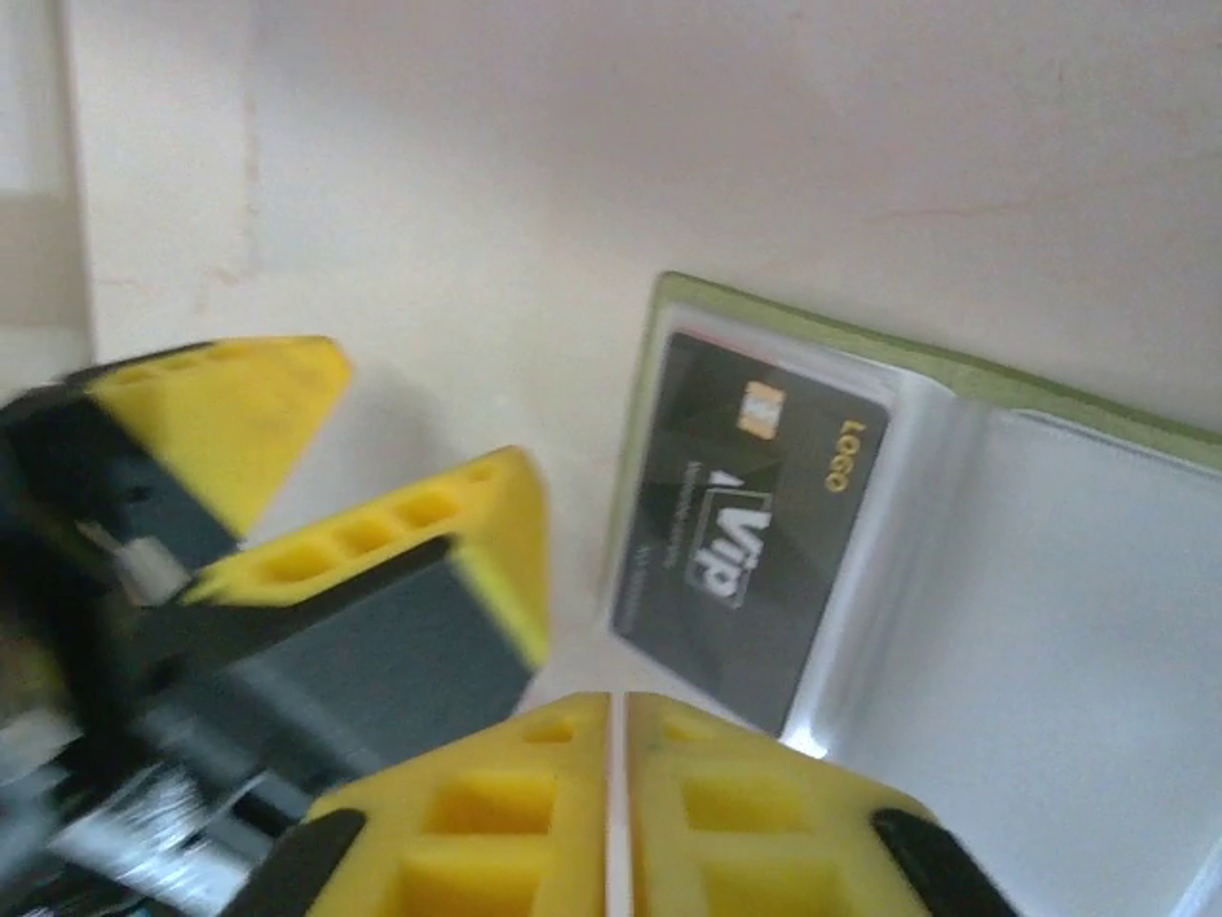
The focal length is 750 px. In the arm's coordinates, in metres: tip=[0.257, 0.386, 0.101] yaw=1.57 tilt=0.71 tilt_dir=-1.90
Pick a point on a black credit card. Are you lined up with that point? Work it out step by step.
Black credit card: at (736, 518)
Spot straight below the gripper: (861, 548)
Offset right in the image ≈ -0.029 m
Offset up in the image ≈ 0.000 m
Image right, in the arm's axes = (cos(yaw), sin(yaw)) = (cos(1.57), sin(1.57)) = (0.001, 1.000)
Image up, in the arm's axes = (-sin(yaw), cos(yaw)) = (-1.000, 0.001)
Move = offset right × image right + offset up × image up = -0.029 × (0.001, 1.000) + 0.000 × (-1.000, 0.001) = (0.000, -0.029) m
Goal = tip + move = (0.257, 0.386) + (0.000, -0.029) = (0.257, 0.357) m
Length of the move = √(0.000² + (-0.029)²) = 0.029 m
Lined up (within 0.02 m)? 0.029 ≥ 0.02, so no
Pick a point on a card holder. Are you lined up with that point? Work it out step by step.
Card holder: at (764, 316)
Spot straight below the gripper: (861, 548)
Offset right in the image ≈ -0.028 m
Offset up in the image ≈ 0.046 m
Image right, in the arm's axes = (cos(yaw), sin(yaw)) = (cos(1.57), sin(1.57)) = (0.001, 1.000)
Image up, in the arm's axes = (-sin(yaw), cos(yaw)) = (-1.000, 0.001)
Move = offset right × image right + offset up × image up = -0.028 × (0.001, 1.000) + 0.046 × (-1.000, 0.001) = (-0.046, -0.028) m
Goal = tip + move = (0.257, 0.386) + (-0.046, -0.028) = (0.211, 0.358) m
Length of the move = √((-0.046)² + (-0.028)²) = 0.054 m
Lined up (within 0.02 m)? 0.054 ≥ 0.02, so no
